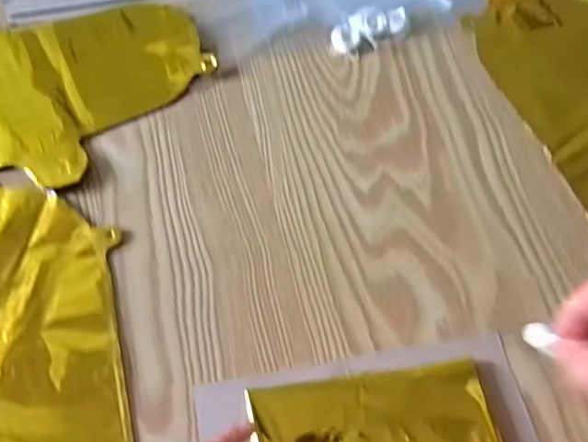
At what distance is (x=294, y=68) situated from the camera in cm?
48.7

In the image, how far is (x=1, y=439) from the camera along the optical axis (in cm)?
31.9

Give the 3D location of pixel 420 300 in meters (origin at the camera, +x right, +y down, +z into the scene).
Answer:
(0.079, 0.053, 0.387)

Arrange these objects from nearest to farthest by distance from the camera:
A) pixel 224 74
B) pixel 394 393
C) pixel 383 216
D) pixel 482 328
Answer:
pixel 394 393
pixel 482 328
pixel 383 216
pixel 224 74

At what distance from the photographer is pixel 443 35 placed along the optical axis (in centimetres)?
51.0

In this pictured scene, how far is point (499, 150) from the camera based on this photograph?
45.5 centimetres

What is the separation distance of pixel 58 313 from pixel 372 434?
211 millimetres

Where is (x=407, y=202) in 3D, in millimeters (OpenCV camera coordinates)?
(76, -11, 427)

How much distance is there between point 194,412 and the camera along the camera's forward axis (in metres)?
0.342

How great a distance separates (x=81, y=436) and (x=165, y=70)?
0.287 metres

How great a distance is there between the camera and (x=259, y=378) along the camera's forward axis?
14.05 inches

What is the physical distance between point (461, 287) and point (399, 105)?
0.500ft

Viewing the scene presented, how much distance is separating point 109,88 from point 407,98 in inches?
8.94

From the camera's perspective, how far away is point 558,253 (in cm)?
41.2

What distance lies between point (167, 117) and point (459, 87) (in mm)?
222

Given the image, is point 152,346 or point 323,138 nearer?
point 152,346

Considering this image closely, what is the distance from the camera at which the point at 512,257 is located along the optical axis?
409mm

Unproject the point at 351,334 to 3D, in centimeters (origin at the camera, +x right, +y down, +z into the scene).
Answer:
(3.5, 7.3, 37.5)

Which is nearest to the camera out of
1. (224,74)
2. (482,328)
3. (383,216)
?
(482,328)

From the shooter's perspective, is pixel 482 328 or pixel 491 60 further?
pixel 491 60

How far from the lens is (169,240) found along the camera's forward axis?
40.3 centimetres

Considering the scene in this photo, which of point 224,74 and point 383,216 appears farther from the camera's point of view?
point 224,74

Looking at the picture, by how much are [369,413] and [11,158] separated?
12.22 inches
